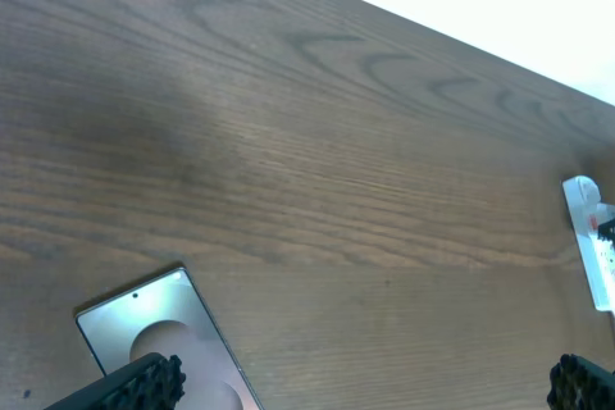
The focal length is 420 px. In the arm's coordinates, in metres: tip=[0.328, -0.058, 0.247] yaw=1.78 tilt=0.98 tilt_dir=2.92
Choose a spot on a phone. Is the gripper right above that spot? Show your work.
Phone: pixel (151, 319)
Where the gripper would land: (178, 394)
Gap right in the picture ≈ -0.026 m
Gap up in the picture ≈ 0.050 m
Picture right, in the arm's axes = (cos(yaw), sin(yaw)) = (cos(1.78), sin(1.78)) = (-0.208, 0.978)
Picture up, in the arm's axes = (-sin(yaw), cos(yaw)) = (-0.978, -0.208)
Move = gap right × picture right + gap up × picture up = -0.026 × (-0.208, 0.978) + 0.050 × (-0.978, -0.208) = (-0.043, -0.036) m
Goal = tip + move = (0.328, -0.058) + (-0.043, -0.036) = (0.285, -0.094) m
Distance to move = √((-0.043)² + (-0.036)²) = 0.056 m
Lined up (within 0.02 m)? 0.056 ≥ 0.02, so no
